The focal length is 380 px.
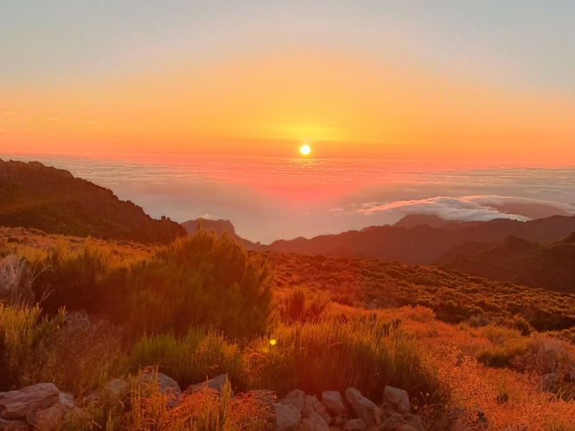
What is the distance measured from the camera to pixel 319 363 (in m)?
5.30

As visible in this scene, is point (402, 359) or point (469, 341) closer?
point (402, 359)

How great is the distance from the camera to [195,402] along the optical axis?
3666 millimetres

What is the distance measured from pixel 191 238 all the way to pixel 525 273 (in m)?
76.7

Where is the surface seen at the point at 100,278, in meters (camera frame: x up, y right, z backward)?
(-1.38, -4.09, -8.24)

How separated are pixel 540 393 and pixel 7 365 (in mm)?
8646

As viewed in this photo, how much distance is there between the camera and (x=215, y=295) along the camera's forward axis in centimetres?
824

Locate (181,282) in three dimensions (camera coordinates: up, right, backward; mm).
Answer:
(-1495, -2361, -8382)

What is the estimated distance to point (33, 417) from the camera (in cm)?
353

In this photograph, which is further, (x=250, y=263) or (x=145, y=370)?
(x=250, y=263)

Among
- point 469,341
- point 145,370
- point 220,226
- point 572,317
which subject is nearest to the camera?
point 145,370

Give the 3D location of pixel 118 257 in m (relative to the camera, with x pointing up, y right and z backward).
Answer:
(-1.18, -4.75, -10.58)

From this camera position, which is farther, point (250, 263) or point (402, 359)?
point (250, 263)

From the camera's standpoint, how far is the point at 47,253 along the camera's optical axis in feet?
29.0

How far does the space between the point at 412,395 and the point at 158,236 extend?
72893 millimetres

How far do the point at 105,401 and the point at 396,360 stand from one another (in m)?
4.08

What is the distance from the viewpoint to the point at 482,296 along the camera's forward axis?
92.4 feet

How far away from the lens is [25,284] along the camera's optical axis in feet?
24.5

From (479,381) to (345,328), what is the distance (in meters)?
2.22

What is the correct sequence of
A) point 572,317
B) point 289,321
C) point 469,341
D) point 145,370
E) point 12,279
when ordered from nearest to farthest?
point 145,370, point 12,279, point 289,321, point 469,341, point 572,317

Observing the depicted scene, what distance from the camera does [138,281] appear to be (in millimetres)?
8238

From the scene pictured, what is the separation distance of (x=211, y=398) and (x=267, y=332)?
3010mm

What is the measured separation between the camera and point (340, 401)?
472cm
